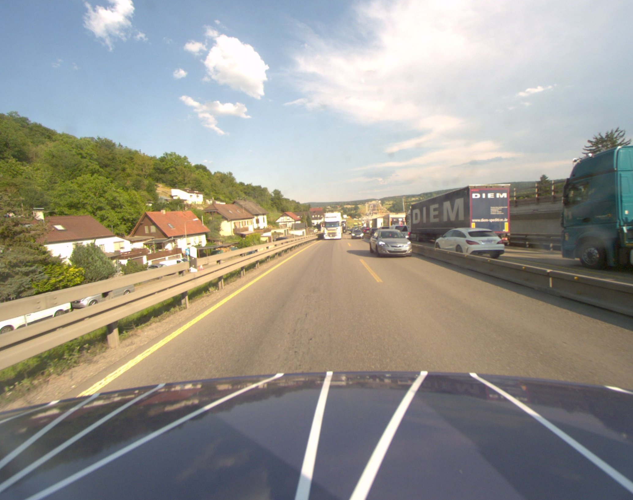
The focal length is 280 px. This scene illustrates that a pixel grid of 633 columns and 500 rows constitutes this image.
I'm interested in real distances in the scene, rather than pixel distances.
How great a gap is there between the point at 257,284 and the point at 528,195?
80.6 feet

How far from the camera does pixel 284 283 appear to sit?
29.0 feet

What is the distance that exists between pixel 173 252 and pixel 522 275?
48.9 meters

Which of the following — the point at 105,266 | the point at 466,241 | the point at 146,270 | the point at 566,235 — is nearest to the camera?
the point at 566,235

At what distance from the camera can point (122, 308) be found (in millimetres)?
4090

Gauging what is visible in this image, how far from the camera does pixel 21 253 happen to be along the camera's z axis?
2318 centimetres

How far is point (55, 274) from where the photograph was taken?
2485cm

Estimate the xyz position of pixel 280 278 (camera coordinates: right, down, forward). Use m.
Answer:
(-1.20, 0.95, 9.65)

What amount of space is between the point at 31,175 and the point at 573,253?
7227 cm

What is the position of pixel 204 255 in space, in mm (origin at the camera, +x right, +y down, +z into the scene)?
(-20067, 887, 51746)

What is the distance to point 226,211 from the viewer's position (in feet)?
217

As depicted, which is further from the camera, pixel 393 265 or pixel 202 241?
pixel 202 241

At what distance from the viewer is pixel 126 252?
1523 inches

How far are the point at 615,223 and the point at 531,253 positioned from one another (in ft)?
25.5

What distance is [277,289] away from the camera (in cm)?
800

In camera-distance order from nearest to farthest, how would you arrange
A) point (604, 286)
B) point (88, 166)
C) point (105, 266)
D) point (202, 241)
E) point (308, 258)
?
point (604, 286)
point (308, 258)
point (105, 266)
point (202, 241)
point (88, 166)

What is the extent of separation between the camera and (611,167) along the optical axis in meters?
7.78

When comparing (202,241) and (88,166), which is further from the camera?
(88,166)

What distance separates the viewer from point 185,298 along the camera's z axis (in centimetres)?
573

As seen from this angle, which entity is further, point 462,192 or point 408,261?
point 462,192

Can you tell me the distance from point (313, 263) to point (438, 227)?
45.9ft

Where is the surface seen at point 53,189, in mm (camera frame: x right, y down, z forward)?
(-48944, -11388, 54065)

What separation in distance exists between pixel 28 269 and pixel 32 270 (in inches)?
14.5
